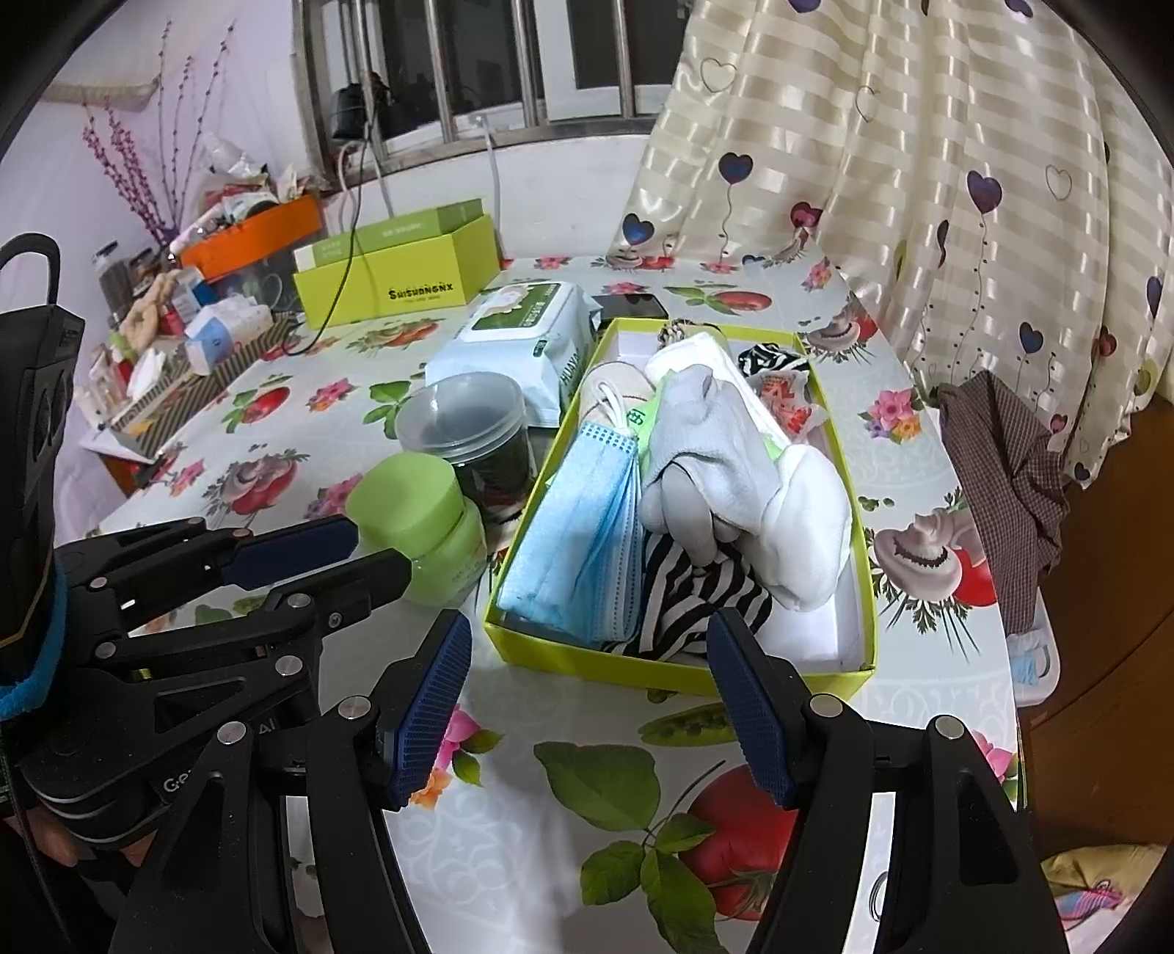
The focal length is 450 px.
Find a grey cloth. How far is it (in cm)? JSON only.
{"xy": [711, 481], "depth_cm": 16.0}
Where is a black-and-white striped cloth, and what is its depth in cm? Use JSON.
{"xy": [682, 594], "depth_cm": 16.8}
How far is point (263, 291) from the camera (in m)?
0.580
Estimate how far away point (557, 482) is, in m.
0.179
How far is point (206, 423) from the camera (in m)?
0.396
